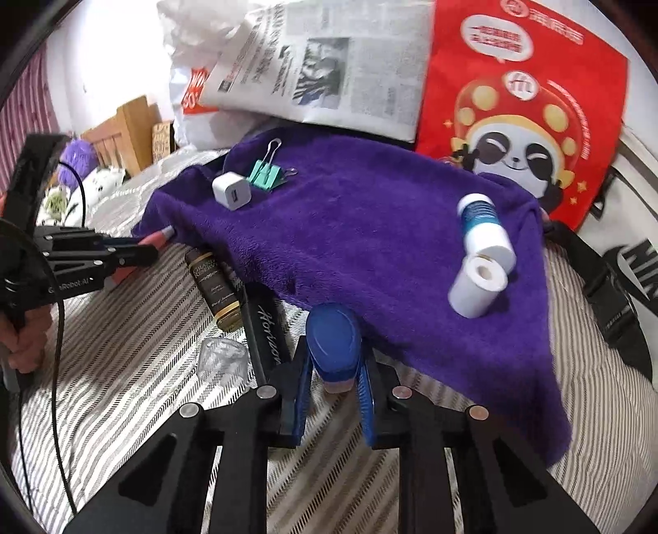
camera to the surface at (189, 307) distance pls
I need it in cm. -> 15.0 cm
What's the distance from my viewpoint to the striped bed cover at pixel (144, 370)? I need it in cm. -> 11.7 cm
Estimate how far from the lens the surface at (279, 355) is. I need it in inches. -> 4.6 in
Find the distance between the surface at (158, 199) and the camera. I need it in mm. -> 182 mm
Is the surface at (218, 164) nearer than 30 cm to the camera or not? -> yes
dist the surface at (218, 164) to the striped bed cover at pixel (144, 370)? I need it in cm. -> 22.1 cm
